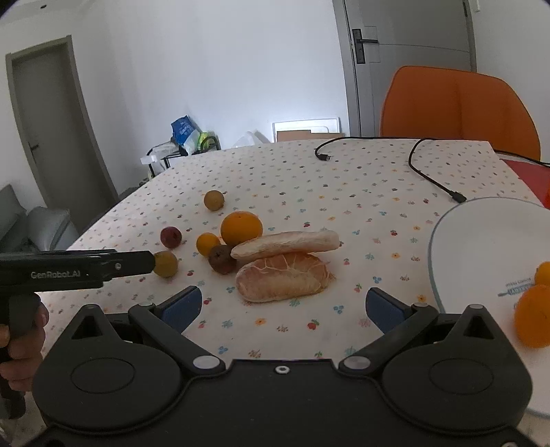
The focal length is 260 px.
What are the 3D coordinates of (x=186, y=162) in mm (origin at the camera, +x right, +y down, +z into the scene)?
(-218, -148, 538)

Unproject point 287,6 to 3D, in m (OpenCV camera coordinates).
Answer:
(0.031, -1.368, 1.151)

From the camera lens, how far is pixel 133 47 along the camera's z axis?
4.908 feet

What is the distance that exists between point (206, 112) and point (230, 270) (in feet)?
6.054

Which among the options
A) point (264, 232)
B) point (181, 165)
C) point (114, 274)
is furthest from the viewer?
point (181, 165)

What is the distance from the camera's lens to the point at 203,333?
16.7 centimetres

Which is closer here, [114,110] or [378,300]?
[378,300]

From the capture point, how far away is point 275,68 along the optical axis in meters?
1.433

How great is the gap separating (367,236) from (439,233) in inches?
2.96

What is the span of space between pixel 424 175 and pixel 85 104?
3038mm

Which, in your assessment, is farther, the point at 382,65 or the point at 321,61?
the point at 321,61

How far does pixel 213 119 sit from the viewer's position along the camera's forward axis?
175.7cm

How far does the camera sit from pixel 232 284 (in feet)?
0.674

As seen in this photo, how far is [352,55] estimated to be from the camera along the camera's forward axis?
123.4 centimetres

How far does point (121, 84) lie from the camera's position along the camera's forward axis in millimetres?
1726

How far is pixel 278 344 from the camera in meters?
0.152

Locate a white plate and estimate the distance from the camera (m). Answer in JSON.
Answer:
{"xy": [481, 241], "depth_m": 0.166}

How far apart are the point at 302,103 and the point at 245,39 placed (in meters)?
0.605
